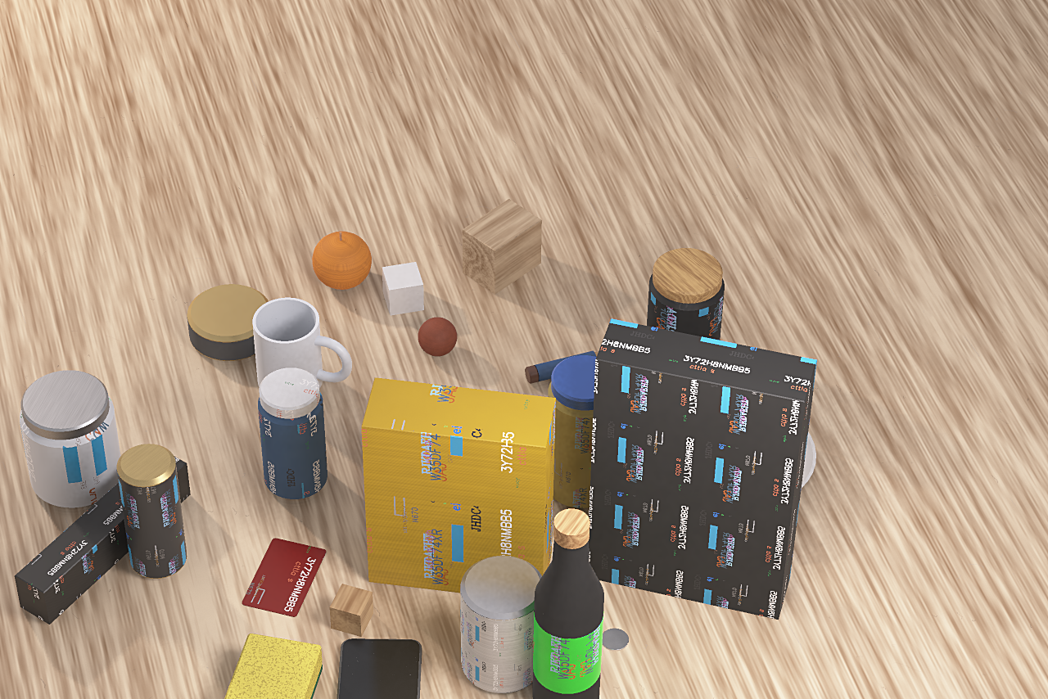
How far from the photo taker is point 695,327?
2559 millimetres

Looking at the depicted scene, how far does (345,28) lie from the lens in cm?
302.3

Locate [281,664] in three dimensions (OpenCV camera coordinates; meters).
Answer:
(-0.215, 0.279, 2.304)

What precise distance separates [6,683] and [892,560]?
0.825 m

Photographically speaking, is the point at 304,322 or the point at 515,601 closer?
the point at 515,601

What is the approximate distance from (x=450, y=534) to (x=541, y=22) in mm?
881

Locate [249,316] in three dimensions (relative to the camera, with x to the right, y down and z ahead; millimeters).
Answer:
(-277, -33, 2621)

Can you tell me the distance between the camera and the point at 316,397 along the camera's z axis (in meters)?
2.413

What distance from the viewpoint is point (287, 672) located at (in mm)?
2297

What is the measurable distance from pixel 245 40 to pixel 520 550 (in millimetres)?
904

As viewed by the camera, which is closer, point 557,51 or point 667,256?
point 667,256

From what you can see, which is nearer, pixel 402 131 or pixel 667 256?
pixel 667 256

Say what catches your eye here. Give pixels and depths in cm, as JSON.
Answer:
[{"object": "block", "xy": [351, 610], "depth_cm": 235.2}, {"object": "box", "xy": [454, 480], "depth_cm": 230.1}]

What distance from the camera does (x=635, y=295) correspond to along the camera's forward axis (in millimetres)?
2700

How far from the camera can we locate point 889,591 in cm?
241.4

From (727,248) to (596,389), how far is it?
21.58 inches

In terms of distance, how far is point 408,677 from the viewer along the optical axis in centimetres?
232.5

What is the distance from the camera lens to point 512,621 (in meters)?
2.250
